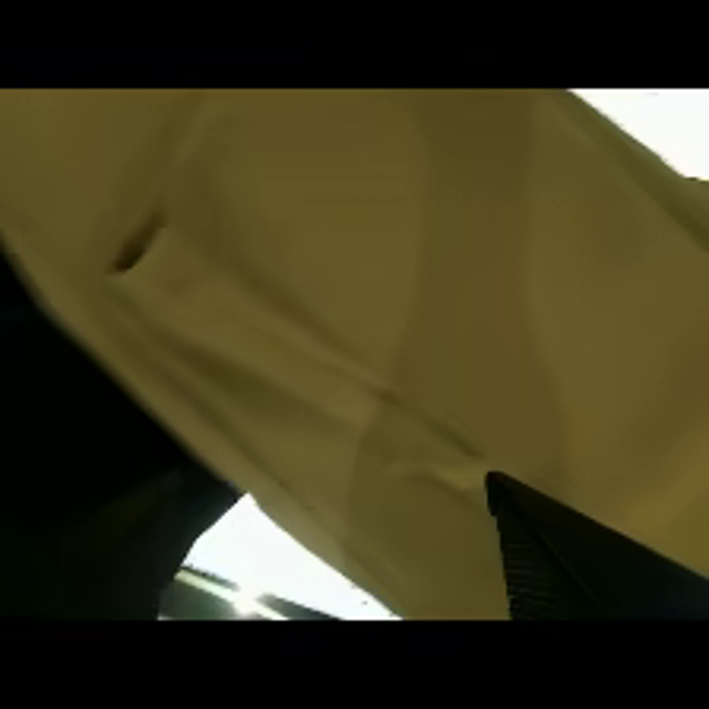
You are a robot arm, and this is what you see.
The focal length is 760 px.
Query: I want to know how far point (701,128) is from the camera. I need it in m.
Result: 0.364
